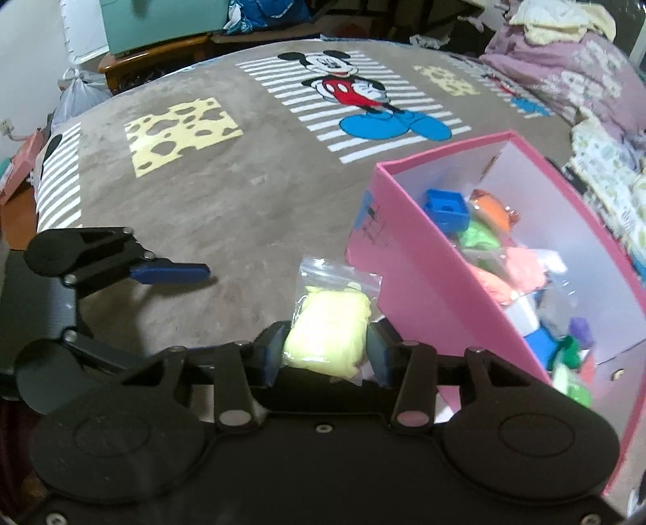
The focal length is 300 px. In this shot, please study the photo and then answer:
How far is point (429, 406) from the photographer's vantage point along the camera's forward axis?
5.9 cm

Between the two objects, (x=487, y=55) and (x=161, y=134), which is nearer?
(x=161, y=134)

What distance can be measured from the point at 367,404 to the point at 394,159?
28.6cm

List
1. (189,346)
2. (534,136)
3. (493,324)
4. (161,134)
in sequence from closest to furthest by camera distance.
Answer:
(493,324), (189,346), (161,134), (534,136)

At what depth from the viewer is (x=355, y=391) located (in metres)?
0.208

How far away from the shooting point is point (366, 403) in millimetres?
204

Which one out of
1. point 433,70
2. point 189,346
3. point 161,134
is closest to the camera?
point 189,346

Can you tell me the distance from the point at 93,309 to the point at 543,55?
4.267 ft

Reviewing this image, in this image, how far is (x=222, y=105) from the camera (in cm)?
37.5

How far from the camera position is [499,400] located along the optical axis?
5.6 centimetres

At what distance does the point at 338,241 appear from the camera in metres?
0.277

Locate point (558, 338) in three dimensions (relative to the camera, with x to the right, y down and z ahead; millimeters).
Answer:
(211, 70, 203)

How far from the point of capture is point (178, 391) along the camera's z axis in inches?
2.58

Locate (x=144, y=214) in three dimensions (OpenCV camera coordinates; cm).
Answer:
(-18.1, -4.7, 26.0)

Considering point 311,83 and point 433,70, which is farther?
point 433,70

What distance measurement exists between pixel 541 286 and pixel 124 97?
2.112 feet

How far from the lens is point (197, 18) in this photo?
0.725 meters

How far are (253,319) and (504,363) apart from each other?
0.609 feet

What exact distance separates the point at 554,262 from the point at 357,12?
78.66 inches

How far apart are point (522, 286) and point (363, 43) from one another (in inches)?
29.22

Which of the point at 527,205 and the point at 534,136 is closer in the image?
the point at 527,205

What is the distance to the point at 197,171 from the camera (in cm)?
29.8

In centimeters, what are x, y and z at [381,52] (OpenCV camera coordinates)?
(14.1, -52.0, 60.8)
